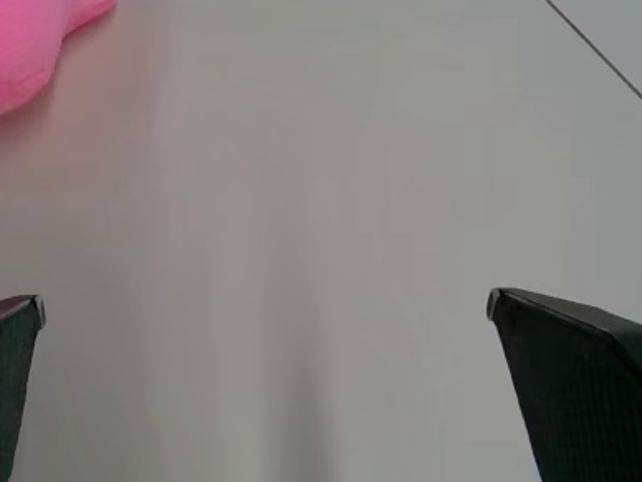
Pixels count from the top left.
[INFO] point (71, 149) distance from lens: 196 millimetres
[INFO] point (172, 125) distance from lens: 208 millimetres
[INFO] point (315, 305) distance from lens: 187 millimetres
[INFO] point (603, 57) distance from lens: 269 millimetres
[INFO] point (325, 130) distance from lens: 219 millimetres
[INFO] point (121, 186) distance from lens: 193 millimetres
